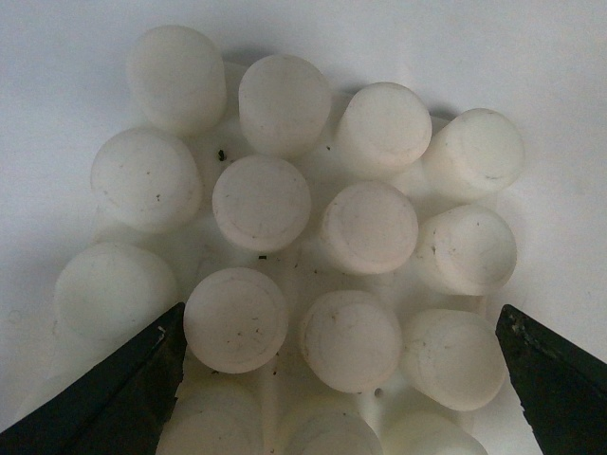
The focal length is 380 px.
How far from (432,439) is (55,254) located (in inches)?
4.84

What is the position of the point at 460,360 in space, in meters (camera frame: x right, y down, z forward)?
(0.041, 0.034, 0.099)

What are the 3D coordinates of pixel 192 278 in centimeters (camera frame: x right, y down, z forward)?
(-3.2, 1.3, 10.7)

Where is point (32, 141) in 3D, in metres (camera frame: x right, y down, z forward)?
(-0.088, -0.029, 0.121)

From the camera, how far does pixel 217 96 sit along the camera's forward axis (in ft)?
0.340

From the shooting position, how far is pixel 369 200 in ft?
0.334

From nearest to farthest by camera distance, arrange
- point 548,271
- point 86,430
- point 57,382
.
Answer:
point 86,430 < point 57,382 < point 548,271

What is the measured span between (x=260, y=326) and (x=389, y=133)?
6.4cm

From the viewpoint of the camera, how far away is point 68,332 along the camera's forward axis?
0.090 metres

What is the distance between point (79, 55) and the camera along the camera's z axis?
127 mm

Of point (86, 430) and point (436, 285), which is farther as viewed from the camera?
point (436, 285)

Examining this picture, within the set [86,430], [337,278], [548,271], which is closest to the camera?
[86,430]

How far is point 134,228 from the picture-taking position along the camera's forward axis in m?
0.104

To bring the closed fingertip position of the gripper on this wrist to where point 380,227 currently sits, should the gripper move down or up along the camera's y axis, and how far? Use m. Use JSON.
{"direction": "up", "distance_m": 0.024}

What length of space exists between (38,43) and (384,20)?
0.408ft

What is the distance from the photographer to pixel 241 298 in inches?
3.57

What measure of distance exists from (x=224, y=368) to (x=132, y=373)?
0.022 meters

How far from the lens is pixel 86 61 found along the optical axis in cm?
12.7

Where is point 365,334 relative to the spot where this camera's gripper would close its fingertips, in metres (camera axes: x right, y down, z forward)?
(0.008, 0.004, -0.004)

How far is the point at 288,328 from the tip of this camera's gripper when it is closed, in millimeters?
16

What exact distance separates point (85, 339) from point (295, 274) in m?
0.056

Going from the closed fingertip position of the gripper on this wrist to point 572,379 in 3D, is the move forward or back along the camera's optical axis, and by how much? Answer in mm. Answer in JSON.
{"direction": "back", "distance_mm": 25}

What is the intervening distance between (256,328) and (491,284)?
67 millimetres

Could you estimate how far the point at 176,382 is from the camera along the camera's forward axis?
0.094m

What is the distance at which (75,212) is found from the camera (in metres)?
0.119

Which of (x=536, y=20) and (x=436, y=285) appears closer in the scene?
(x=436, y=285)

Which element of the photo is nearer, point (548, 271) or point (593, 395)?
point (593, 395)
